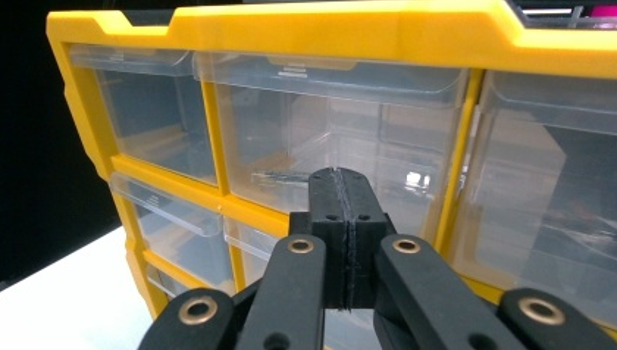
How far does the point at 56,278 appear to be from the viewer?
42.5cm

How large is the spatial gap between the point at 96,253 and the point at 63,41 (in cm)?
36.6

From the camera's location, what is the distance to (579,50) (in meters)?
0.07

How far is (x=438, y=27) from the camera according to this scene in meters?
0.09

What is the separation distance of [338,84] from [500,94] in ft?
0.17

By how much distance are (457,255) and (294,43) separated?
9.9 centimetres

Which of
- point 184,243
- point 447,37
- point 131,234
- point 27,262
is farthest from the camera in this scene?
point 27,262

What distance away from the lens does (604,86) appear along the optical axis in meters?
0.08

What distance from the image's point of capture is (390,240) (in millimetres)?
77

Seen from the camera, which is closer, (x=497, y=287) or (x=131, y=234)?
(x=497, y=287)

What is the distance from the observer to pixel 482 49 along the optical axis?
85mm

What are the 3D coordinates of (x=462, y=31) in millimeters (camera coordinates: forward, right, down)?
(86, 42, -39)

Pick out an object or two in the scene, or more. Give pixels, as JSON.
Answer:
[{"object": "clear drawer", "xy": [328, 118]}]

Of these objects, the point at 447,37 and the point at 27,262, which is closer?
the point at 447,37

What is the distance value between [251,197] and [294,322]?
0.433 feet

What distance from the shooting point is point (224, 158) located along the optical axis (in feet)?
0.59

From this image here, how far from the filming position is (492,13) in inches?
3.20

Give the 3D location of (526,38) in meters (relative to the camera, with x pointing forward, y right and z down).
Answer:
(0.080, 0.055, -0.034)
